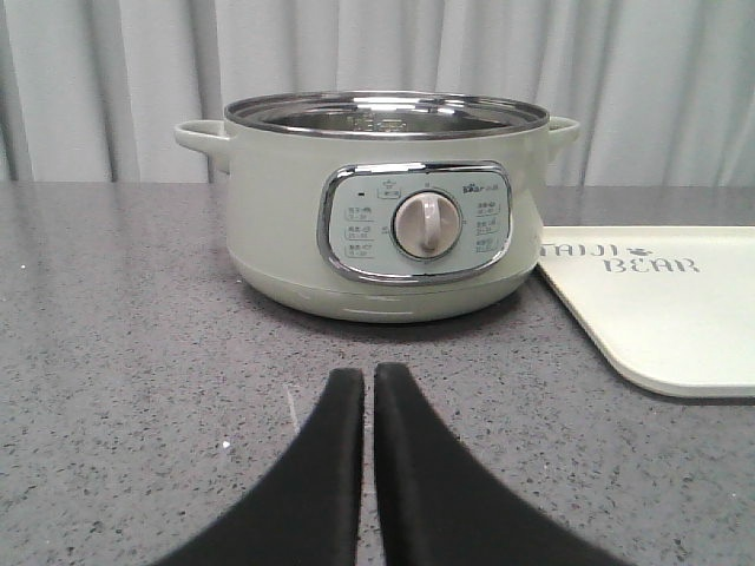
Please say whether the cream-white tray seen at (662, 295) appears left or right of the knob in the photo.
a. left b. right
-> b
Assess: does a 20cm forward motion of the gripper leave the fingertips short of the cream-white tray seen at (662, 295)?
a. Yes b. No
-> a
